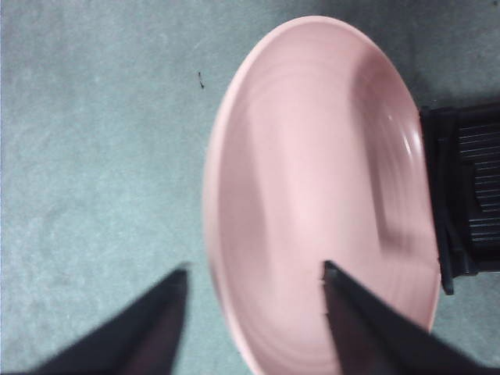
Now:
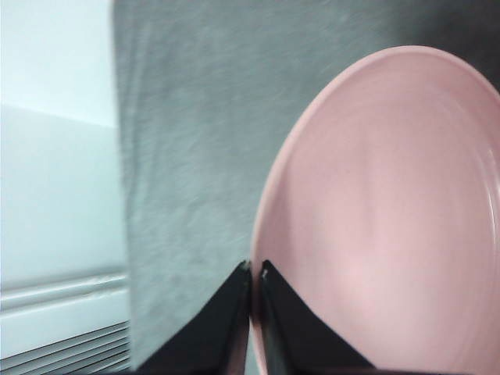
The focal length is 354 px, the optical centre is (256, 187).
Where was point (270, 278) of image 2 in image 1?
on the gripper
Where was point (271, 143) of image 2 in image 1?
[142, 133]
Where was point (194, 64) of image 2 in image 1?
[42, 39]
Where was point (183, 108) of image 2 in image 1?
[33, 93]
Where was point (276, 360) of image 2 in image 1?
on the gripper
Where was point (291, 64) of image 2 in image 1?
[159, 40]
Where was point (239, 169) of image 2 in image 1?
[107, 166]
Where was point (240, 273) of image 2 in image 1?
on the gripper
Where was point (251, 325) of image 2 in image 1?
on the gripper
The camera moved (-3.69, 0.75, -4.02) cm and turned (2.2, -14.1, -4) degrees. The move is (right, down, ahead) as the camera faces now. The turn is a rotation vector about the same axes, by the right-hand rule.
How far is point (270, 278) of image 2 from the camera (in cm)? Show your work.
In image 1: it moves with the camera, so can't triangulate
Depth ≈ 10.7 cm
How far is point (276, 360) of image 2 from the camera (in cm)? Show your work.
In image 1: it moves with the camera, so can't triangulate
Depth ≈ 9.0 cm
